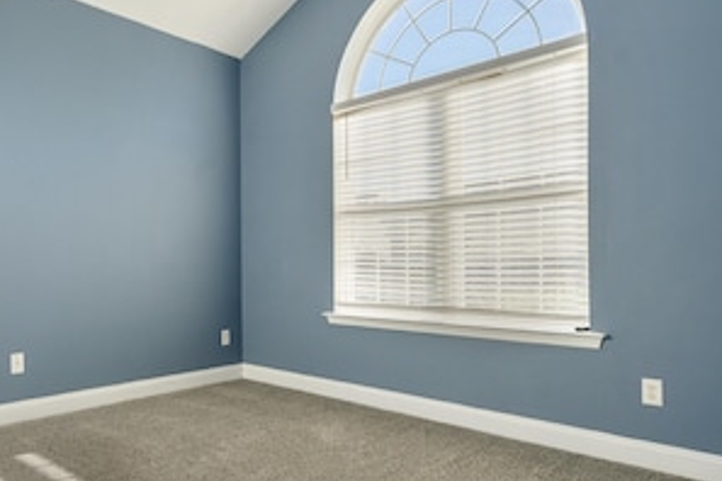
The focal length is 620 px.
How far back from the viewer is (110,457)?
106 inches

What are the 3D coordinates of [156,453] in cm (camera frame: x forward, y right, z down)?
(282, -99, 102)

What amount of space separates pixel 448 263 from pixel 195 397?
1.80 m

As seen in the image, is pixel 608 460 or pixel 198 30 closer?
pixel 608 460

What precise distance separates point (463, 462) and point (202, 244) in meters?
2.32

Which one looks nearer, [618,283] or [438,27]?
[618,283]

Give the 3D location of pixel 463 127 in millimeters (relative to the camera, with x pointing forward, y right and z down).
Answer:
(3717, 516, -628)

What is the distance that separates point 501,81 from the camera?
3.57m

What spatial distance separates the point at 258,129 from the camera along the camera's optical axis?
455 cm

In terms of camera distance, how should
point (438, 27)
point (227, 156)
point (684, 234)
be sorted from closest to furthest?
point (684, 234)
point (438, 27)
point (227, 156)

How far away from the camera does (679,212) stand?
3.02 metres

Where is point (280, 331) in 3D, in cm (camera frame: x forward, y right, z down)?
(441, -61, 65)

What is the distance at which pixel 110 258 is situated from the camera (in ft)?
12.2

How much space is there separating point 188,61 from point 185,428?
2520mm

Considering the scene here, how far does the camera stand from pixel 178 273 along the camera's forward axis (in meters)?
4.17

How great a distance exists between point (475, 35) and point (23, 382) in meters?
3.20

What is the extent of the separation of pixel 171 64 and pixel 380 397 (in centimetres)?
260

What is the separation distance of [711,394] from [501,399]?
0.89 metres

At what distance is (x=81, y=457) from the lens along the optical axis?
8.76ft

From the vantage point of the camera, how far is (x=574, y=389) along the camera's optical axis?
3236 millimetres

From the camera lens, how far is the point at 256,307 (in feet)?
14.9

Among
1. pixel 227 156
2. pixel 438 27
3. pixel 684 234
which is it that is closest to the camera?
pixel 684 234

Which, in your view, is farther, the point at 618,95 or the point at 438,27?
the point at 438,27
